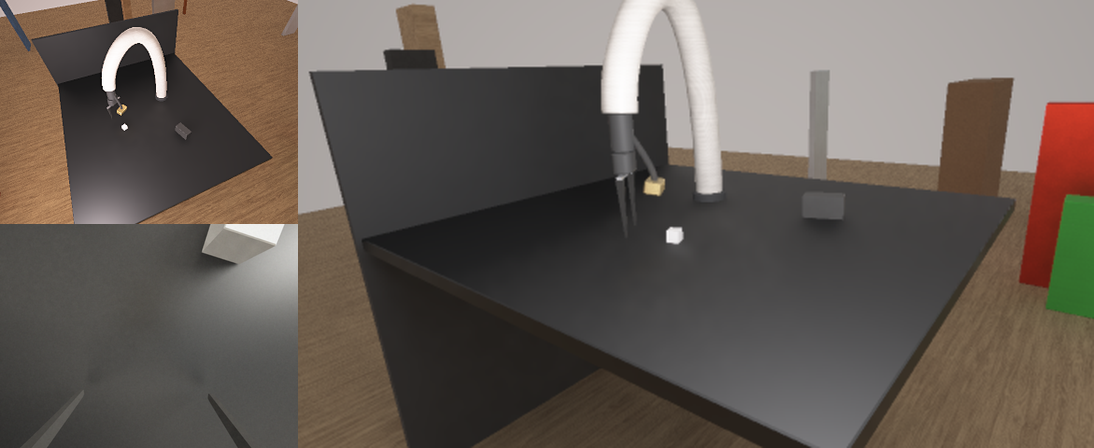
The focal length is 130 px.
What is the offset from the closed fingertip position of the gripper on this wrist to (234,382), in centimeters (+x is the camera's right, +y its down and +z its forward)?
(6.3, -0.5, 0.8)

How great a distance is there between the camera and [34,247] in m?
0.079

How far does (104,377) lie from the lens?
3.71 inches

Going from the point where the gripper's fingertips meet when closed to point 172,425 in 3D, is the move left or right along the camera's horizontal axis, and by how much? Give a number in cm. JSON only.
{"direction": "right", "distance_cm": 2.0}

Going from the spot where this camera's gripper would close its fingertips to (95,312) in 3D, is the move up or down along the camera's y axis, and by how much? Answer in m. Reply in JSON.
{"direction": "up", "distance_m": 0.053}

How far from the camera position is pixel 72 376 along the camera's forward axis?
94mm

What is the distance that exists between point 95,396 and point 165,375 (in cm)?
5.3

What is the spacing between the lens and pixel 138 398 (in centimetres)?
9.8

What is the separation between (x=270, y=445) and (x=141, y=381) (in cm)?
11.6

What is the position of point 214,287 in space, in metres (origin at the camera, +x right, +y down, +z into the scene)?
(0.041, -0.030, 0.084)

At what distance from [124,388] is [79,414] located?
0.040 meters

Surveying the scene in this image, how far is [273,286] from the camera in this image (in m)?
0.084

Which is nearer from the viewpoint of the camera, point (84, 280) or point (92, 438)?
point (84, 280)

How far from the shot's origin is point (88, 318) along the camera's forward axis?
0.284 ft

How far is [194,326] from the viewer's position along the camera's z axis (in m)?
0.088

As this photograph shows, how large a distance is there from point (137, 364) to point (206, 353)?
0.157ft

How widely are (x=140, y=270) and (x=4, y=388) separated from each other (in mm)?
124

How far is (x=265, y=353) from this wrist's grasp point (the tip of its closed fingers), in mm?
86

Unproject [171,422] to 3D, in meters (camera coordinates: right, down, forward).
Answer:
(0.017, 0.065, 0.102)

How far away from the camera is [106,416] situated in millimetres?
100

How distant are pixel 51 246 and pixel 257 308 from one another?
132mm

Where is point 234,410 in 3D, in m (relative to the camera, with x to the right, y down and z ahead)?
(0.064, 0.055, 0.100)

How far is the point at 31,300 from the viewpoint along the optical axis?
84mm
